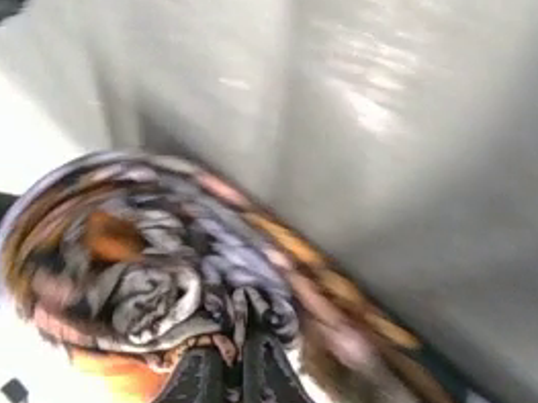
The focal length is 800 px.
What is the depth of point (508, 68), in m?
0.073
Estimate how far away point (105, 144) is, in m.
0.169
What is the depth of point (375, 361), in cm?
12.6
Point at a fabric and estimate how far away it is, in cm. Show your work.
Pixel: (133, 258)
Opposite edges: (4, 217), (434, 377)
Span in pixels = √((434 - 4)² + (377 - 217)²) = 459 px
True span ≈ 7.5 cm
Depth = focal length × true span / span in pixels = 800 × 7.5 / 459 = 13.1 cm
